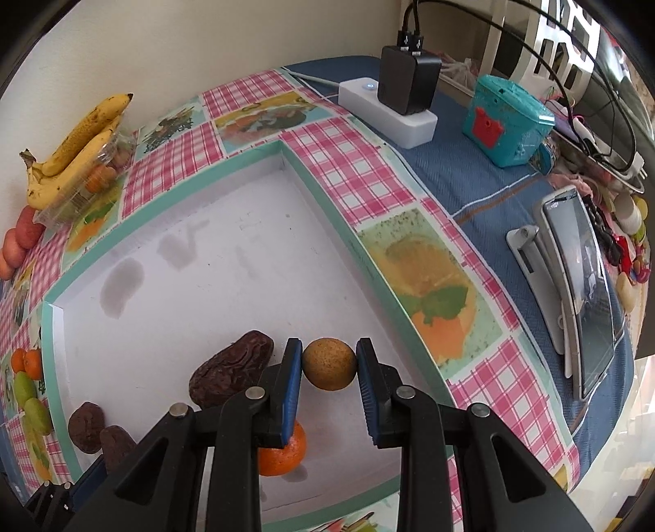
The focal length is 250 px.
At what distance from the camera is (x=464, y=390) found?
128 millimetres

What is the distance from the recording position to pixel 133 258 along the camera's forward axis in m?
0.17

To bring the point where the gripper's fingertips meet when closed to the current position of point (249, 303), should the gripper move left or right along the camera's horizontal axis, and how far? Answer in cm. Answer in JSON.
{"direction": "left", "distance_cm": 4.9}

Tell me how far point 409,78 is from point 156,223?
0.24m

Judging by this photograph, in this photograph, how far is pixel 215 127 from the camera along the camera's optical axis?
239 millimetres

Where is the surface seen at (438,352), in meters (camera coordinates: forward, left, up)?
(0.138, -0.068, -0.044)

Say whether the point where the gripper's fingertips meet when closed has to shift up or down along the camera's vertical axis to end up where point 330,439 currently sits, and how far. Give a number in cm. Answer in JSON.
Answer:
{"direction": "down", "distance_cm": 5.2}

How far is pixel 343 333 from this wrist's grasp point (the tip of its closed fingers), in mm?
18

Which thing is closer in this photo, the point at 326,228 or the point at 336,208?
the point at 336,208

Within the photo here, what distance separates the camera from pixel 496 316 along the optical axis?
14.4 cm

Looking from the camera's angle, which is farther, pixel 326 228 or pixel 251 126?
pixel 251 126

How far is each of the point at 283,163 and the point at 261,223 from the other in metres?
0.06

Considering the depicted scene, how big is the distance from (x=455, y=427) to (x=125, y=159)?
16.28 inches

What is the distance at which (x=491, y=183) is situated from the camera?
18.9 centimetres

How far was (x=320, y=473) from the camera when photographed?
11.3 cm

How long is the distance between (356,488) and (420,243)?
6.51 inches

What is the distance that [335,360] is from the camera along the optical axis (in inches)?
4.23

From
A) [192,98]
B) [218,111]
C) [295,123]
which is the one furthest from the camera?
[192,98]

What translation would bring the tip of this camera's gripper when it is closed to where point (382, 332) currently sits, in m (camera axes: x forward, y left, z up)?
(0.013, -0.032, 0.007)

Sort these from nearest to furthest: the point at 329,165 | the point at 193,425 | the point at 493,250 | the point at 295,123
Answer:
1. the point at 193,425
2. the point at 493,250
3. the point at 329,165
4. the point at 295,123

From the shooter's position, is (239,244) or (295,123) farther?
(295,123)

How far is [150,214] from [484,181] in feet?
0.96

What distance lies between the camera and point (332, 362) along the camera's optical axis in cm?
10.7

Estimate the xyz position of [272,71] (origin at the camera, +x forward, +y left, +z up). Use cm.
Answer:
(29.5, 8.8, 34.1)

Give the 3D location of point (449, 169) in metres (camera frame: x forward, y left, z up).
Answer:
(0.194, -0.113, 0.102)

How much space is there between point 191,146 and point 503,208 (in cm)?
32.5

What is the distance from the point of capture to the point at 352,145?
0.20 m
